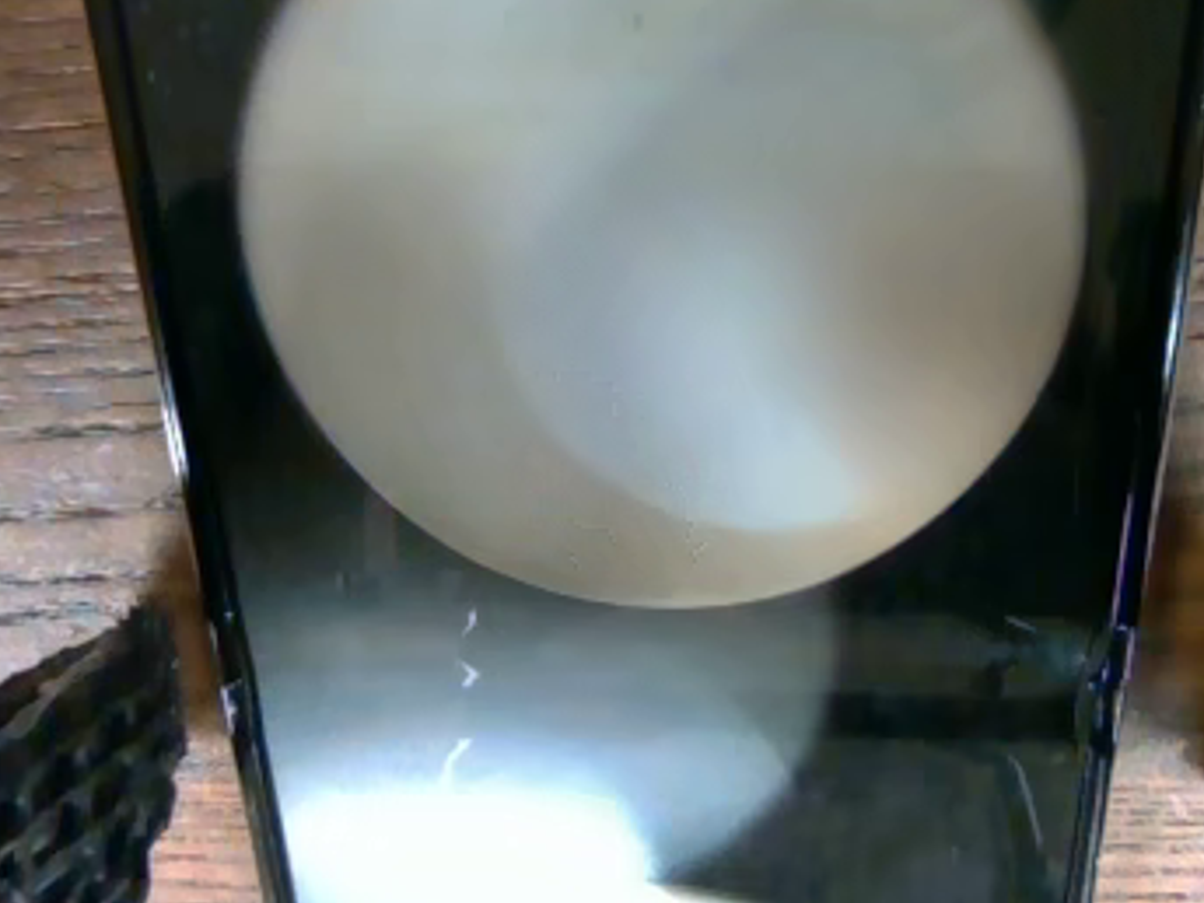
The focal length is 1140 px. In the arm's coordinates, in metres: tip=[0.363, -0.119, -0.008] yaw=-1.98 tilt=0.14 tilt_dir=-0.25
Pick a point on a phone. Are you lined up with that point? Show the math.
Phone: at (817, 757)
Going straight down, the gripper lands at: (718, 700)
Gap right in the image ≈ 0.008 m
Gap up in the image ≈ -0.006 m
Image right, in the arm's axes = (cos(yaw), sin(yaw)) = (cos(-1.98), sin(-1.98)) = (-0.398, -0.917)
Image up, in the arm's axes = (-sin(yaw), cos(yaw)) = (0.917, -0.398)
Move = gap right · image right + gap up · image up = 0.008 · (-0.398, -0.917) + (-0.006) · (0.917, -0.398) = (-0.009, -0.005) m
Target = tip + move = (0.363, -0.119) + (-0.009, -0.005) = (0.354, -0.124) m
Distance to move = √((-0.009)² + (-0.005)²) = 0.010 m
Lined up (within 0.02 m)? 0.010 < 0.02, so yes
